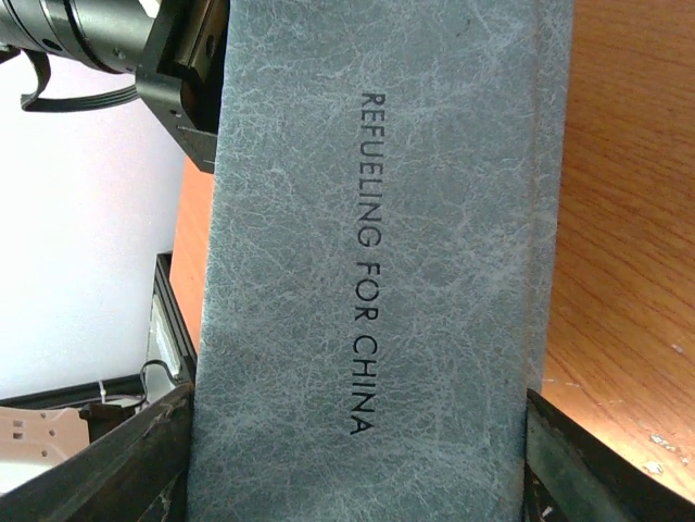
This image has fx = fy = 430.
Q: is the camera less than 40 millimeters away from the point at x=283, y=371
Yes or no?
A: No
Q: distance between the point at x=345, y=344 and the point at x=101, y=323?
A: 741 millimeters
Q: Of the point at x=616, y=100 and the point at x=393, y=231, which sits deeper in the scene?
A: The point at x=616, y=100
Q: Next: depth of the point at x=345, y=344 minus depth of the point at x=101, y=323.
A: -615 millimeters
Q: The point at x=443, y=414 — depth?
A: 77 millimeters
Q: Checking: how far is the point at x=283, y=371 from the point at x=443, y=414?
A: 30 millimeters
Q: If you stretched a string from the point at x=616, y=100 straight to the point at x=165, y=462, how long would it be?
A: 159 millimeters
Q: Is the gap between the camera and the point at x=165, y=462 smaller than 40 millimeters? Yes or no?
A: No
